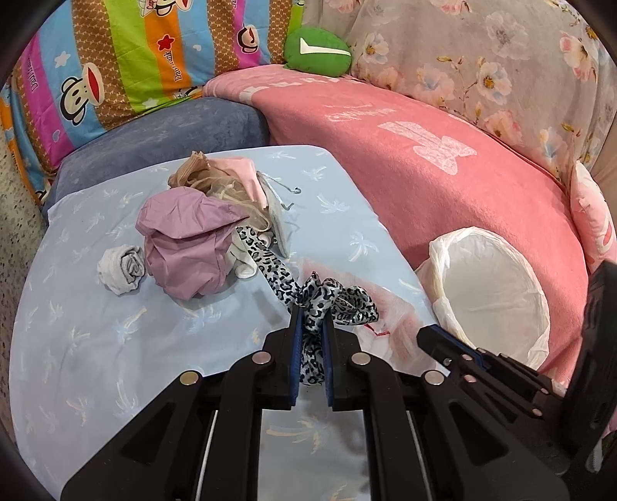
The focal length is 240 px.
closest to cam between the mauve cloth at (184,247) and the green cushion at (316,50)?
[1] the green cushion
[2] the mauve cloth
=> [2]
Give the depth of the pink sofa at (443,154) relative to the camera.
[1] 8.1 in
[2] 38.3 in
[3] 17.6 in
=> [3]
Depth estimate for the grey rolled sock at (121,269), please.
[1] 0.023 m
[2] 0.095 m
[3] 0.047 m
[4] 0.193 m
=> [4]
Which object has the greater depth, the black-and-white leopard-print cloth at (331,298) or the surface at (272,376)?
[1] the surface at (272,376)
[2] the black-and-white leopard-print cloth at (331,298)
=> [2]
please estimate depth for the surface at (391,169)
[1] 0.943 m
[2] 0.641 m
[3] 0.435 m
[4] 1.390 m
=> [3]
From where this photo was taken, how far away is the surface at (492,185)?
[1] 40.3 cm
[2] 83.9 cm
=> [1]
